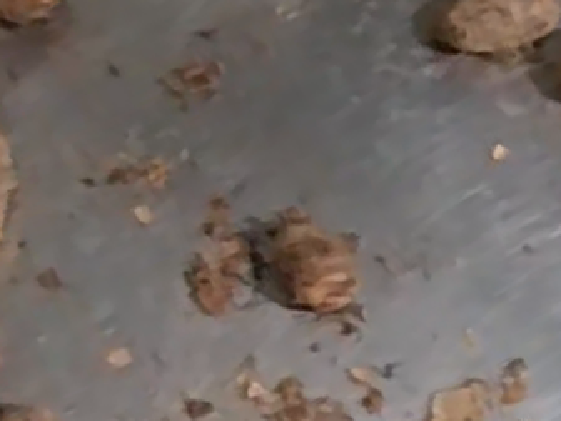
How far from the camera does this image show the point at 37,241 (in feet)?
1.948

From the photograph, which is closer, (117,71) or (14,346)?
(14,346)

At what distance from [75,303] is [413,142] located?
0.197 metres

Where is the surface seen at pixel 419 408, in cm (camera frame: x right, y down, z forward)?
(6.8, 9.7, 54.7)

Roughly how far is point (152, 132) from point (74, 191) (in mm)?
52

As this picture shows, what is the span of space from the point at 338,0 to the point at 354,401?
0.231 metres

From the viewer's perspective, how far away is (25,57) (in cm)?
64.2

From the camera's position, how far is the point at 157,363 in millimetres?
562

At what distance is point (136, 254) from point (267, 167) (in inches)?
3.27

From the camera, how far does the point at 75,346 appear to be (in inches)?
22.24

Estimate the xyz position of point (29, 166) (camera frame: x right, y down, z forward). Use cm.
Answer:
(-13.4, -2.3, 60.7)

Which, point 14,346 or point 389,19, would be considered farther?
point 389,19

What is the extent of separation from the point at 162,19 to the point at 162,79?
39 millimetres

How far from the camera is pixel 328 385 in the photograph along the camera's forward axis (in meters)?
0.554

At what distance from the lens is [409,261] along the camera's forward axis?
577mm

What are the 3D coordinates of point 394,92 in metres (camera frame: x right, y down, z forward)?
(0.062, -0.064, 0.620)

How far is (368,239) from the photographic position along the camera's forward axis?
0.581 meters

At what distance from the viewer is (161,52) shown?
2.075 ft

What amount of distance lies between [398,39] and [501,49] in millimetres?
58

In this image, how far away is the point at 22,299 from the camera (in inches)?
22.65
